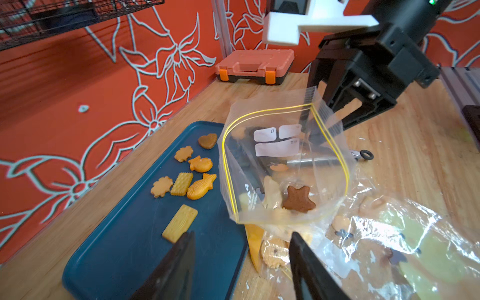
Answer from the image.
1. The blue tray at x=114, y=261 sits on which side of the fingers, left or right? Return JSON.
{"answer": "left"}
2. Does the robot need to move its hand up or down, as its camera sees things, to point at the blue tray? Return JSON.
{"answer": "down"}
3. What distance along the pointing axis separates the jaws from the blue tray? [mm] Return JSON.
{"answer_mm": 96}
